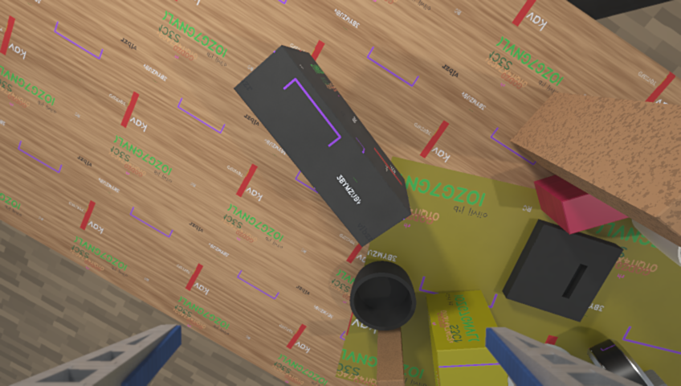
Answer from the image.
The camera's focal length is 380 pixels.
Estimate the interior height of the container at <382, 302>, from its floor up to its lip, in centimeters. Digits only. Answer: 3.1
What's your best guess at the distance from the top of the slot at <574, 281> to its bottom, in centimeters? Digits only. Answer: 1.0
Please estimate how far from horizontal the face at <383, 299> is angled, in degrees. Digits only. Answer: 0
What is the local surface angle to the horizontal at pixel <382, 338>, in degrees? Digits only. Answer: 90
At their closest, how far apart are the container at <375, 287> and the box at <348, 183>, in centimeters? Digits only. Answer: 7.0
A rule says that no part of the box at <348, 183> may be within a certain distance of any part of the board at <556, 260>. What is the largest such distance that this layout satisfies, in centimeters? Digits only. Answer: 15.7
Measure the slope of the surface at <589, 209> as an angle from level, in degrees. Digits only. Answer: 0
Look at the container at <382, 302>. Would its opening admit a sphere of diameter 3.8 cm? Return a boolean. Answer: True
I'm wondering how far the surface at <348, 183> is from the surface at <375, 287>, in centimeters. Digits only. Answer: 20.1
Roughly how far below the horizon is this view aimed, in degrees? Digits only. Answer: 72
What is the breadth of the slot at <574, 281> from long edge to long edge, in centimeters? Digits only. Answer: 0.9
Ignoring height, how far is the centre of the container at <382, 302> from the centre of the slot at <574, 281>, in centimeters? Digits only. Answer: 21.6
